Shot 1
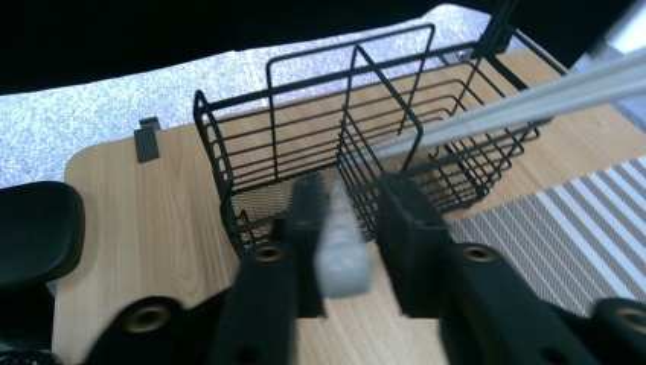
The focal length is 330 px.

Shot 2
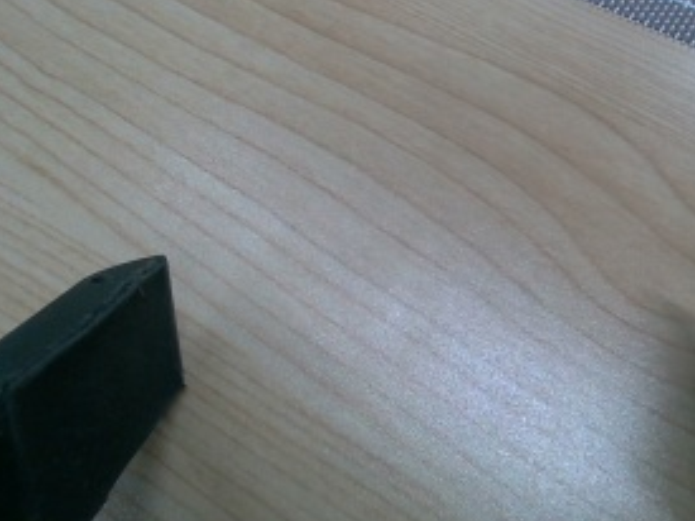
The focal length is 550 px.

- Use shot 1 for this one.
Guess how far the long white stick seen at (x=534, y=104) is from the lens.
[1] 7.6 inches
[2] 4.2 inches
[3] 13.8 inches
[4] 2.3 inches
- 1
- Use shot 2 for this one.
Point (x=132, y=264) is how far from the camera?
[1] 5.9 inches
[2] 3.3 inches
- 2
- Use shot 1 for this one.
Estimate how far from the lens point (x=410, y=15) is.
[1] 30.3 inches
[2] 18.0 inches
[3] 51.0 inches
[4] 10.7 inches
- 3
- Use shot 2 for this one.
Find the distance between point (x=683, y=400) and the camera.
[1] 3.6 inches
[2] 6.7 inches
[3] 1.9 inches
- 1
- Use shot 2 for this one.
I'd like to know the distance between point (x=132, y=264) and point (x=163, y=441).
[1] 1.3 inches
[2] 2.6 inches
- 1
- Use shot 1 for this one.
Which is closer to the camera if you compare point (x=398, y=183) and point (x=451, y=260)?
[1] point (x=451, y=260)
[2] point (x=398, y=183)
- 1
